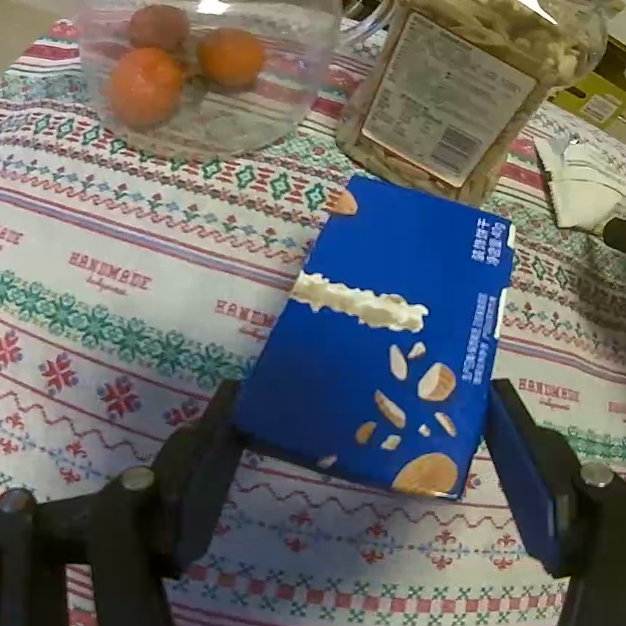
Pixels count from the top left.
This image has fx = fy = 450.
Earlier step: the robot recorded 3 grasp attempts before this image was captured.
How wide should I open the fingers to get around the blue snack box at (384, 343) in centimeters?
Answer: 5.6 centimeters
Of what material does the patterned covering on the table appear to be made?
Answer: Woven fabric
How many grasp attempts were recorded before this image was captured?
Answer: The robot recorded 3 grasp attempts before this image was captured.
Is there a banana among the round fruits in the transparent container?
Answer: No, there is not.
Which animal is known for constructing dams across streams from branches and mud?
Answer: The beaver is known for constructing dams from branches and mud.
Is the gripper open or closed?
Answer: The gripper is open, with its two fingers spread widely apart.
